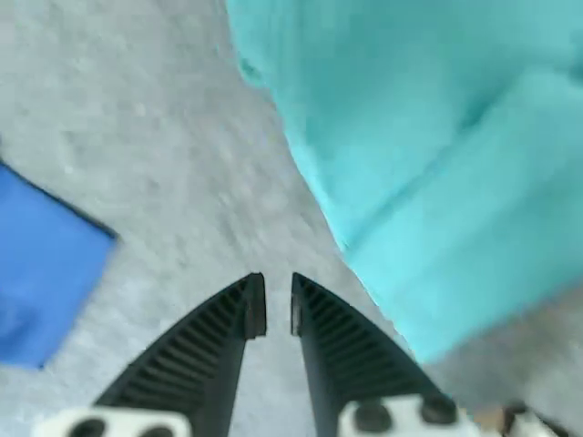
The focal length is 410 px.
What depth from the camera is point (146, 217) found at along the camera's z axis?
0.218 metres

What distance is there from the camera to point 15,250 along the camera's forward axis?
0.734ft

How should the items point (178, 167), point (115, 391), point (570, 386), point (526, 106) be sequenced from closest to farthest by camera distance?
point (115, 391), point (526, 106), point (178, 167), point (570, 386)

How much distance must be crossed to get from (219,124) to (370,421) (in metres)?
0.158

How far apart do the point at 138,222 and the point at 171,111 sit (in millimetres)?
62

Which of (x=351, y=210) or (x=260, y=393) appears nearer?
(x=351, y=210)

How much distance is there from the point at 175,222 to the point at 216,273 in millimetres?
36

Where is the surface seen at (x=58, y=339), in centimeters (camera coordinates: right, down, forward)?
(-13.6, 7.0, 24.3)

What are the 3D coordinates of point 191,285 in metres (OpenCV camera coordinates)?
(-0.055, 0.037, 0.230)

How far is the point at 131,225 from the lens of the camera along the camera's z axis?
220 millimetres

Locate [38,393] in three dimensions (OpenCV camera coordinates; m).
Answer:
(-0.160, 0.111, 0.261)

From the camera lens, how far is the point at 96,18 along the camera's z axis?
18.4 centimetres

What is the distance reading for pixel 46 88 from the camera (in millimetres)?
197

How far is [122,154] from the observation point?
206 millimetres

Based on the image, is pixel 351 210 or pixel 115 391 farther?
pixel 351 210

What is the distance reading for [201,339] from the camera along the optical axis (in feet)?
0.322

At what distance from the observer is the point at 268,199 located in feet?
0.692

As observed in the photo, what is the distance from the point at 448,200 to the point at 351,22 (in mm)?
91

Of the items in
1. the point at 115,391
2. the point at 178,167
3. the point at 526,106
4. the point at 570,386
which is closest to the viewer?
the point at 115,391

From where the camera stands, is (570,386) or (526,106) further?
(570,386)

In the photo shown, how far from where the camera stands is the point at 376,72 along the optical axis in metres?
0.187

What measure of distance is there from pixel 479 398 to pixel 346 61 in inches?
8.07

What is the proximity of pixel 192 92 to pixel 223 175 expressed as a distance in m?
0.042
